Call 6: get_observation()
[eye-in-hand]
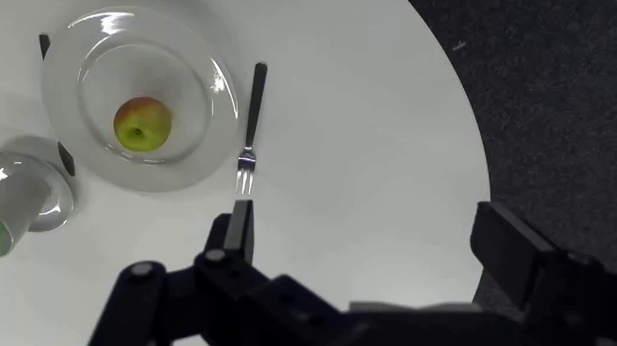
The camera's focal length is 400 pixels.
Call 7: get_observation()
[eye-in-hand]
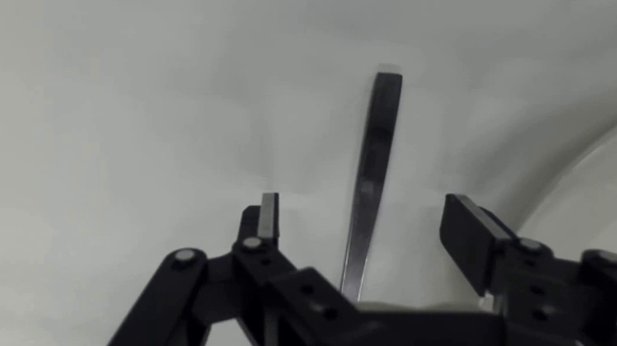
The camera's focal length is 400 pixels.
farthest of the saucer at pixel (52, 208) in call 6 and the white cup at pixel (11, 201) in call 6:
the saucer
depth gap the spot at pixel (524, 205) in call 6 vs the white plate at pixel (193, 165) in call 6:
89.0cm
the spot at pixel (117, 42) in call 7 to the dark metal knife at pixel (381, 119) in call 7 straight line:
10.8cm
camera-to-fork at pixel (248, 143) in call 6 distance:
55.9cm
